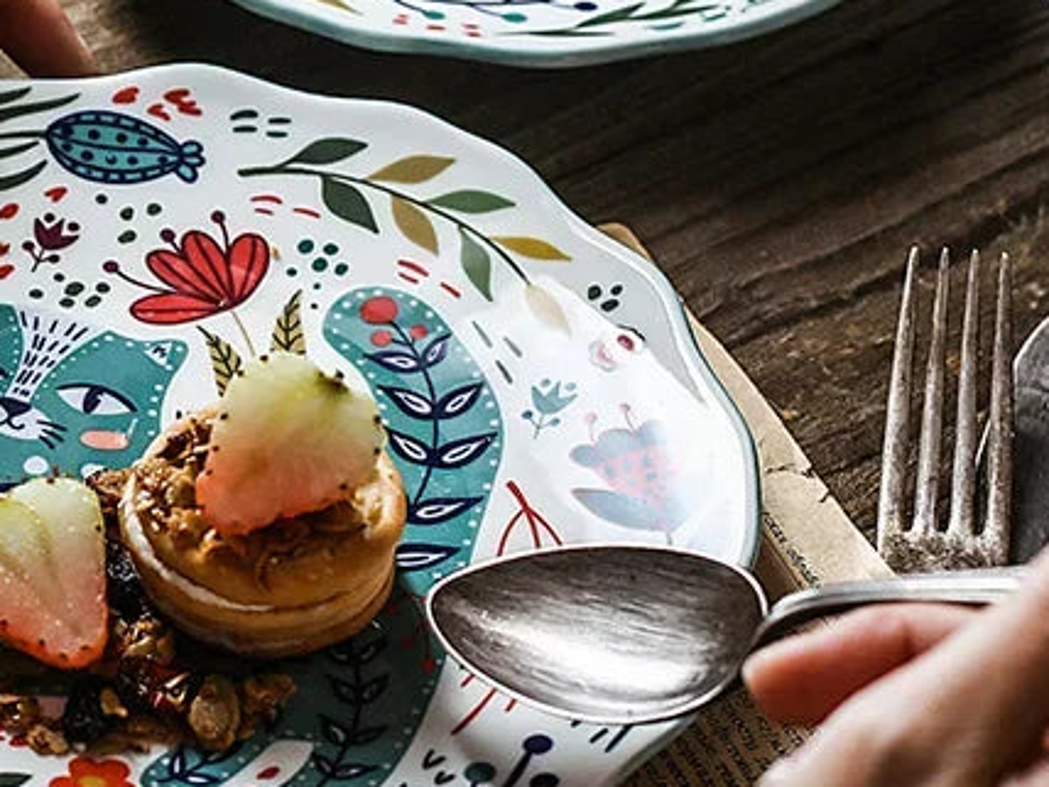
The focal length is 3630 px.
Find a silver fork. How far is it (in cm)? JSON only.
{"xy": [927, 444], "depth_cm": 68.4}
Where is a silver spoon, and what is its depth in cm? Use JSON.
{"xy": [645, 623], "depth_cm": 63.9}
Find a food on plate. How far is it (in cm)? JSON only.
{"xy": [175, 572], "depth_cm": 64.9}
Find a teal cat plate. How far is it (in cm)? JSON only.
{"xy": [77, 371], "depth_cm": 69.7}
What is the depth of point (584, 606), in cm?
64.1
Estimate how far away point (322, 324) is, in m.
0.702
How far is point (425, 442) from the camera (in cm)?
68.5
